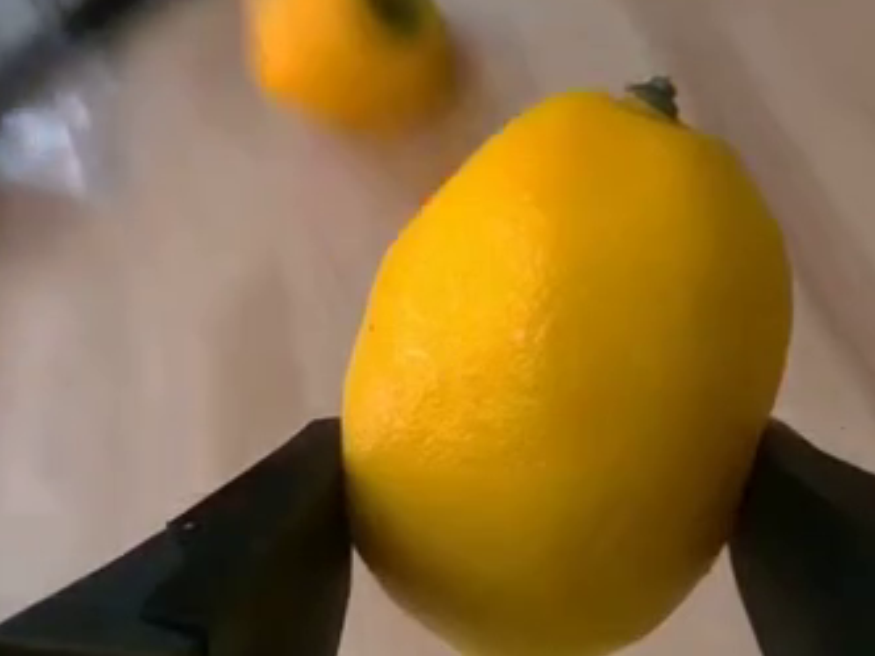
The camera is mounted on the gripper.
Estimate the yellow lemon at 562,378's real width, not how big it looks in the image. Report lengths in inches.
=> 2.2 inches
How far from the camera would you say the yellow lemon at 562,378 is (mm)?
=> 80 millimetres
